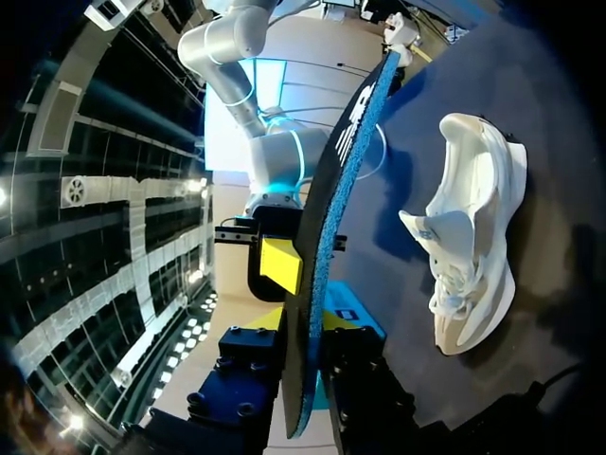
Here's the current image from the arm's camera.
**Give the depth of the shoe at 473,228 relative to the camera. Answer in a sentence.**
The shoe at 473,228 sits 0.12 m from the camera.

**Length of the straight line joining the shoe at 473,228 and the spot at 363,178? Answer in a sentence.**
Taking depth into account, the shoe at 473,228 and the spot at 363,178 are 0.61 m apart.

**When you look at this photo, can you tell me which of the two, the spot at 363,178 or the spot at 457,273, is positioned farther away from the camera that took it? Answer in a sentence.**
Out of the spot at 363,178 and the spot at 457,273, the one further from the camera is the spot at 363,178.

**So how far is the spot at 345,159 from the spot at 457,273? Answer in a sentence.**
The spot at 457,273 lies at a distance from the spot at 345,159 of about 0.16 m.

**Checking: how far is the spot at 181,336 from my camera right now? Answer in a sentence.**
The picture puts the spot at 181,336 at a depth of 4.61 m.

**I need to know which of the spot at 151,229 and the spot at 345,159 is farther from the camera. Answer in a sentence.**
Comparing how far the spot at 151,229 and the spot at 345,159 are from the camera, the farther is the spot at 151,229.

